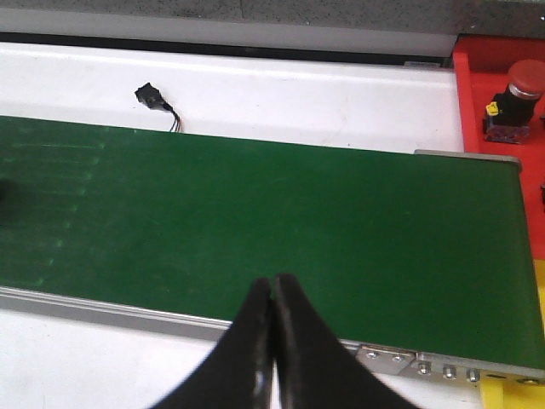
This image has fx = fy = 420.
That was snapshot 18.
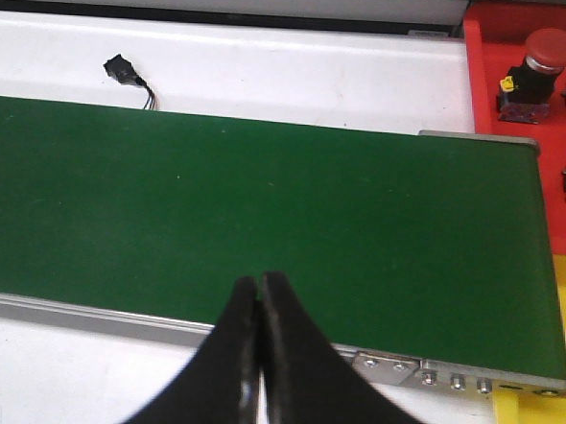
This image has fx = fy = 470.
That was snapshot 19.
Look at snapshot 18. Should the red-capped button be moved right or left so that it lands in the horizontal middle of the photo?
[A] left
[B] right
A

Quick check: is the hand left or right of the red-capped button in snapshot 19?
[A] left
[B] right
A

